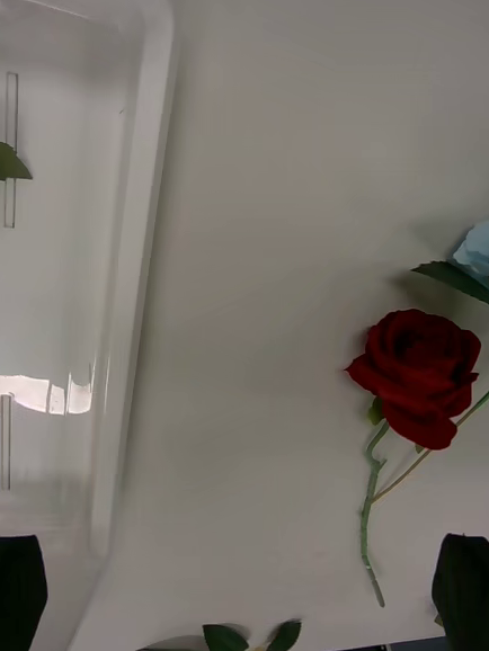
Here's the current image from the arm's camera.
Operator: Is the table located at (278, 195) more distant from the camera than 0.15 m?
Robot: Yes
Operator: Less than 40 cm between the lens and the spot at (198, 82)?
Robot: Yes
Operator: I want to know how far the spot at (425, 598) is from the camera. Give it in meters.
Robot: Close to 0.476 m.
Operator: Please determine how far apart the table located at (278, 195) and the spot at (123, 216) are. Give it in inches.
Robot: The distance is about 3.8 in.
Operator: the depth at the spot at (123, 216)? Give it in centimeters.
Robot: It's about 23.7 cm away.
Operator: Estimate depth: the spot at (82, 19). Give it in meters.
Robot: I'd estimate 0.210 m.
